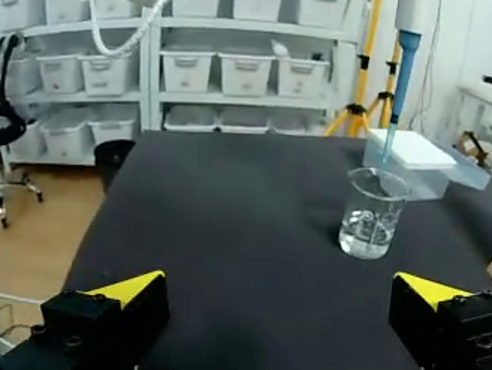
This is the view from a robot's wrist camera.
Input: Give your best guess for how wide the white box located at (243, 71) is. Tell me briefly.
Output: The real width of the white box located at (243, 71) is roughly 0.25 meters.
